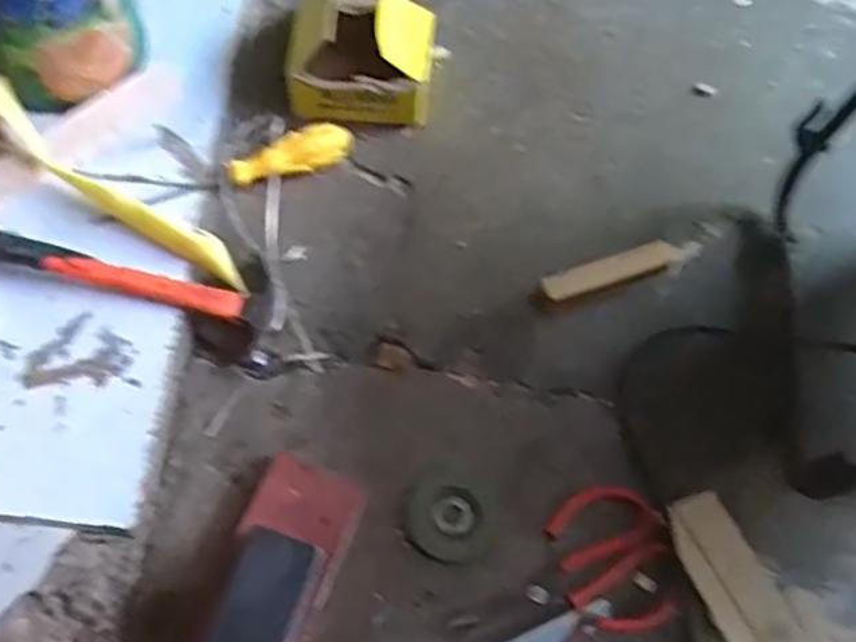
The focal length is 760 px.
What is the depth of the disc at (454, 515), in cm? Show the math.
Opposite edges: (448, 465), (448, 564)
Physical size ≈ 7.5 cm
Size in pixels = 564 − 465 = 99 px
Depth = focal length × physical size ÷ size in pixels = 760 × 7.5 ÷ 99 = 57.6 cm
